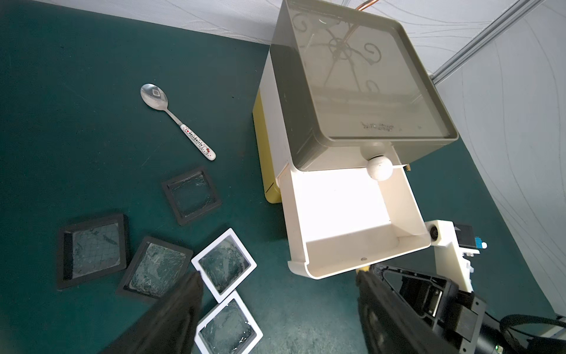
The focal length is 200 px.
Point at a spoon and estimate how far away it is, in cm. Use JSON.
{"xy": [154, 97], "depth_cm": 34.9}
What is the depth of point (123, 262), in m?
0.259
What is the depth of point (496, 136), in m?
0.599
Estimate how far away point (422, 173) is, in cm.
51.5
